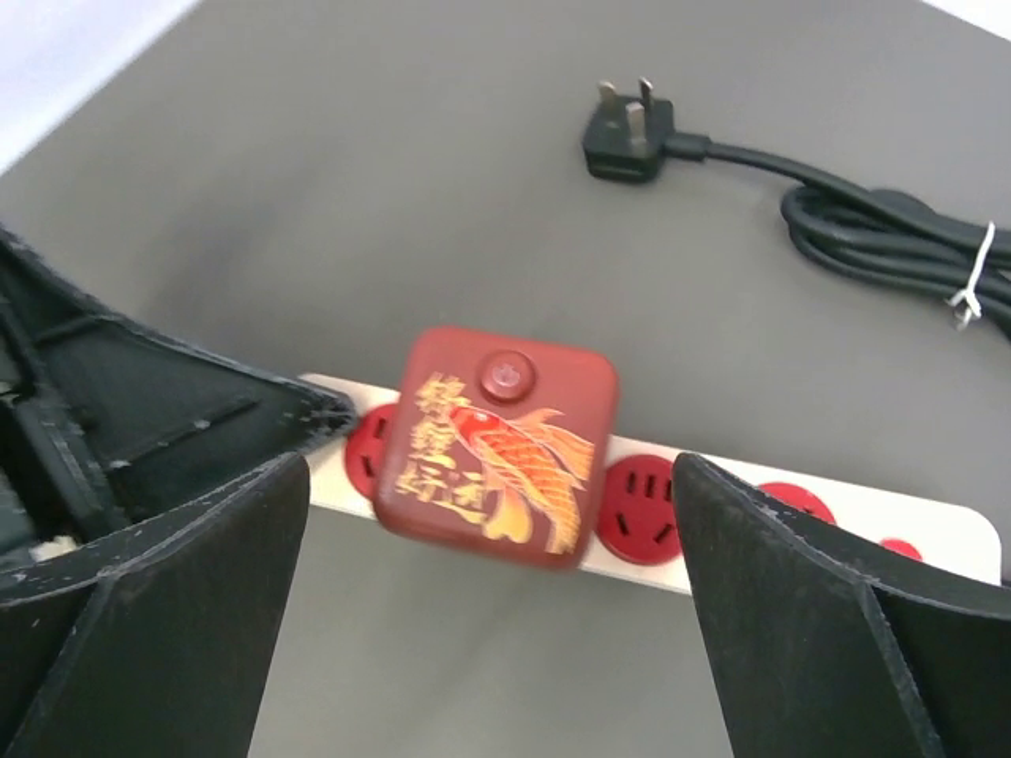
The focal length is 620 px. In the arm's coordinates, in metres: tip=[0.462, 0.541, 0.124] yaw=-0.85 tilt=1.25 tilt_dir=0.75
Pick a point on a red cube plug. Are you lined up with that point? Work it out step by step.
Red cube plug: at (498, 435)
Spot straight below the gripper: (491, 472)
Gap right in the picture ~ 0.002 m
Gap up in the picture ~ 0.009 m
Picture right, in the arm's axes = (cos(yaw), sin(yaw)) = (cos(-0.85), sin(-0.85)) = (0.660, -0.751)
Picture up, in the arm's axes = (-sin(yaw), cos(yaw)) = (0.751, 0.660)
Move = gap right * picture right + gap up * picture up = 0.002 * (0.660, -0.751) + 0.009 * (0.751, 0.660) = (0.008, 0.004) m
Goal = tip + move = (0.462, 0.541) + (0.008, 0.004) = (0.470, 0.545) m
Length of the move = sqrt(0.008**2 + 0.004**2) = 0.009 m
Lined up (within 0.02 m)? 0.009 < 0.02, so yes
